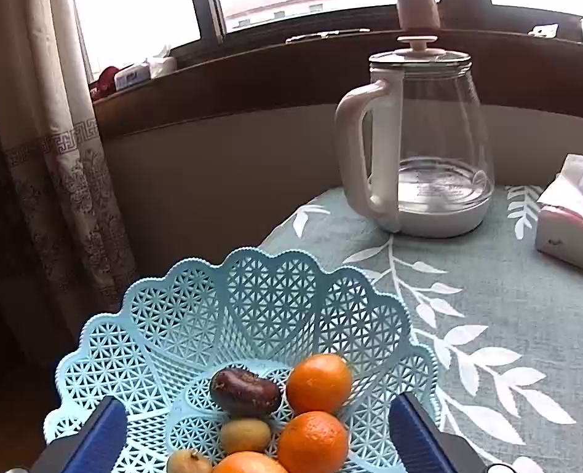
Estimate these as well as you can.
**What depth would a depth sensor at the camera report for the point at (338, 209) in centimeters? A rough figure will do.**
Depth: 46 cm.

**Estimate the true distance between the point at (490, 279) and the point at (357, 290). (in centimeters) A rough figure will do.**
About 15 cm.

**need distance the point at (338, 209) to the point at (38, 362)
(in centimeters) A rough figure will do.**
Looks like 154 cm.

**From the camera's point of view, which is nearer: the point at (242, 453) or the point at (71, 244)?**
The closer one is the point at (242, 453).

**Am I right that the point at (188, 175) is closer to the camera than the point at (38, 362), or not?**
yes

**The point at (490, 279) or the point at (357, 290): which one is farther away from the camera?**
My answer is the point at (490, 279).

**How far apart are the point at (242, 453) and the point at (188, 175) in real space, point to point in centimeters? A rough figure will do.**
I'd say 72 cm.

